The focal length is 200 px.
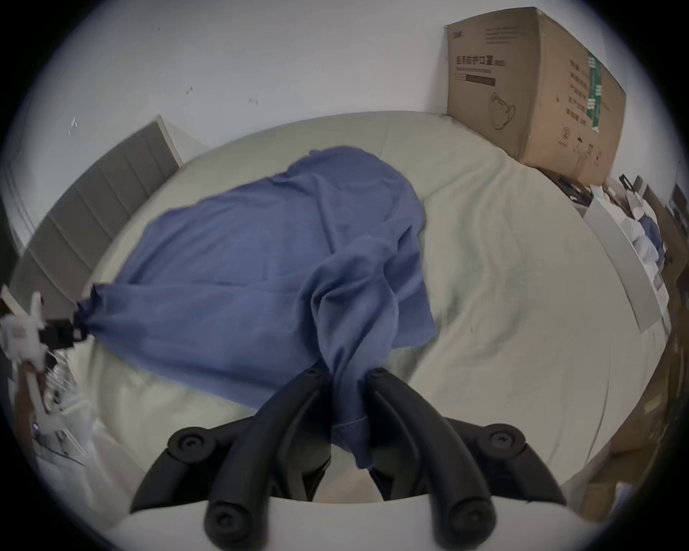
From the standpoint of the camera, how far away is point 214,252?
9.65 inches

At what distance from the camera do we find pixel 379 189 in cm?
26.7

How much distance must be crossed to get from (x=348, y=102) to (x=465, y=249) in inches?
36.98

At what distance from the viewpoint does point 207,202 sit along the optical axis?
328mm

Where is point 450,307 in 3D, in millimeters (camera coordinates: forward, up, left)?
(162, -28, -93)

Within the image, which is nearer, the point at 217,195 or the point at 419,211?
the point at 419,211

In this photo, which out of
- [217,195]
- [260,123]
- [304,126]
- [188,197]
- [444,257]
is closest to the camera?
[444,257]

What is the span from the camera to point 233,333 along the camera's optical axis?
16.9cm

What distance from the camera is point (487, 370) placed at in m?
0.125

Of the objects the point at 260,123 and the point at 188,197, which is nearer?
the point at 188,197

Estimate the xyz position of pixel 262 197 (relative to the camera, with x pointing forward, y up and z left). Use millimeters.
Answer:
(295, 126, 131)

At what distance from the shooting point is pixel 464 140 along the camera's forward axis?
0.432 m

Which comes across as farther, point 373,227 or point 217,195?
point 217,195

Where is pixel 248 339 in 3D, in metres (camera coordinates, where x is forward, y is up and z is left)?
(0.164, -0.057, 0.085)

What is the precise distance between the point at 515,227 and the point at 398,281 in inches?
7.96

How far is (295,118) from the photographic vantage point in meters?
0.776

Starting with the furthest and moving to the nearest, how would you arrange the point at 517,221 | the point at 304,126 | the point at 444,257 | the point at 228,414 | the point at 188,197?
the point at 304,126
the point at 188,197
the point at 517,221
the point at 444,257
the point at 228,414

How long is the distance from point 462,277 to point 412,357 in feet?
0.302

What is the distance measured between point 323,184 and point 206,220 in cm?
21.4

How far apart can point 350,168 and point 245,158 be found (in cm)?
40.2

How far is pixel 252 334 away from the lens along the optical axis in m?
0.166

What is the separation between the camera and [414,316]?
15.9 centimetres

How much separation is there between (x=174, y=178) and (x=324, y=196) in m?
0.916
